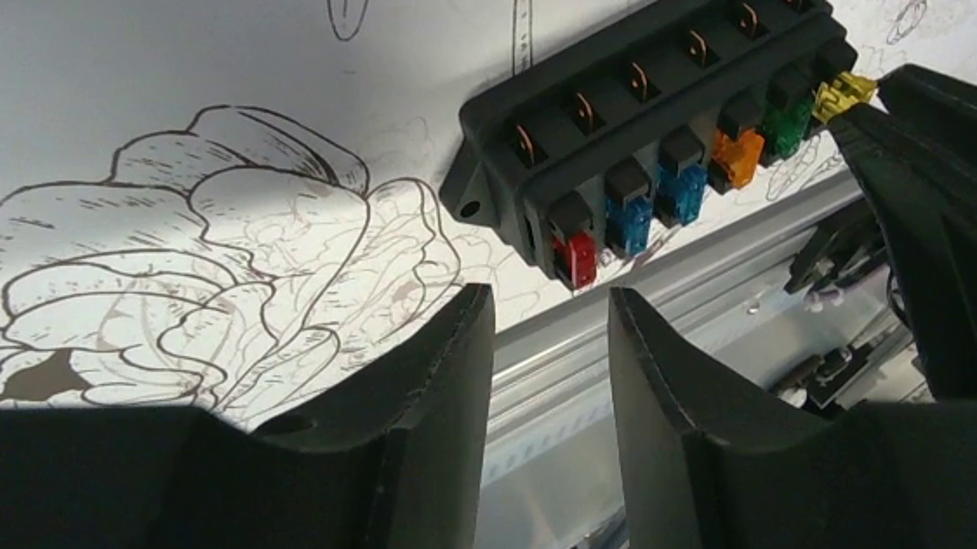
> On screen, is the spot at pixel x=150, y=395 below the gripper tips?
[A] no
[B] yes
B
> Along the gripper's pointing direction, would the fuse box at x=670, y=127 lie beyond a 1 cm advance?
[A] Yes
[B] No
A
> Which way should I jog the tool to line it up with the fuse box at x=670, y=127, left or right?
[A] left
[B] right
B
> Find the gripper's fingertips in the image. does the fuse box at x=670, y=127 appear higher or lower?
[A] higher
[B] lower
A
